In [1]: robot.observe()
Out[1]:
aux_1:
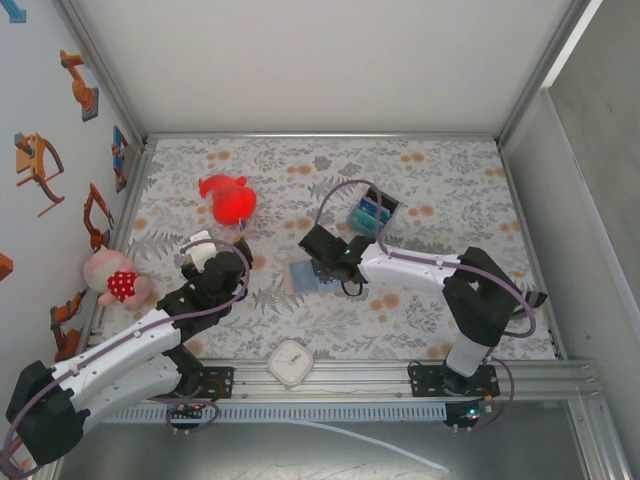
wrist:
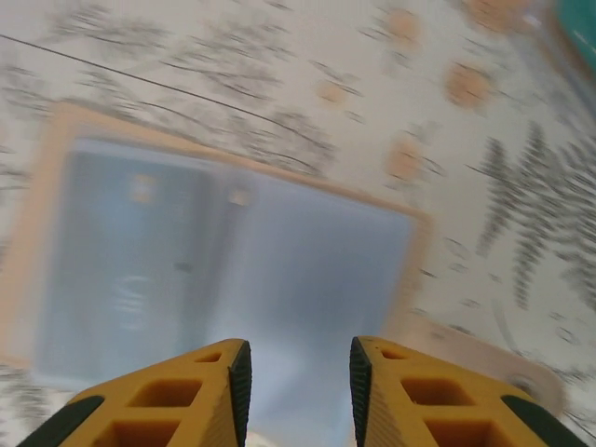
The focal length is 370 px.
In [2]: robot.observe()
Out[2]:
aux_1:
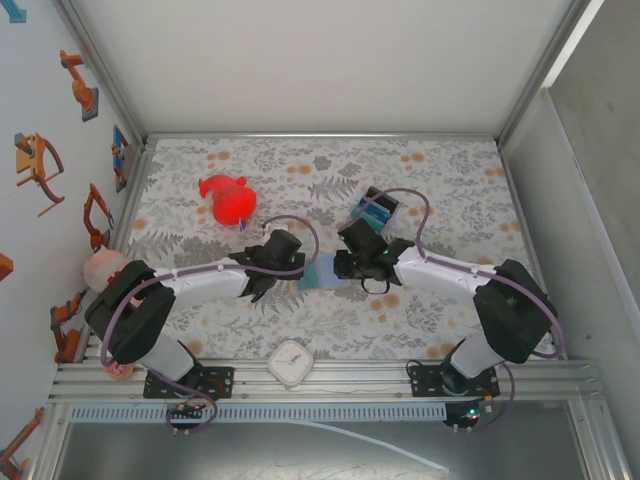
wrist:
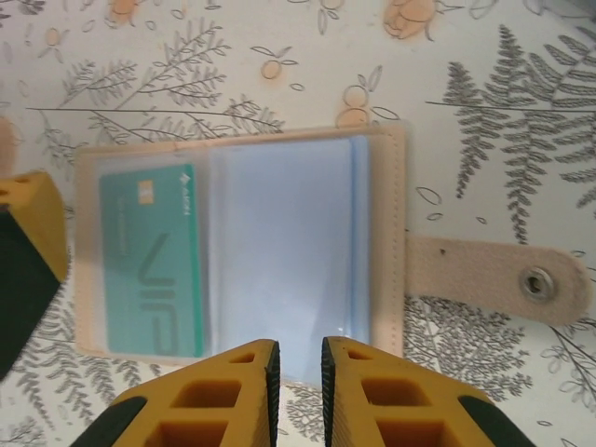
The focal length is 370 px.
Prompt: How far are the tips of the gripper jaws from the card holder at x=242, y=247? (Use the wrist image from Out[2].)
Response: 7.4 centimeters

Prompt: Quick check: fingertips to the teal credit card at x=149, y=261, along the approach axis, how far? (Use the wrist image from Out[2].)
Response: 8.0 centimeters

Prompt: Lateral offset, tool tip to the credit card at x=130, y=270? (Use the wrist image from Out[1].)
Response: 6.8 centimeters to the left

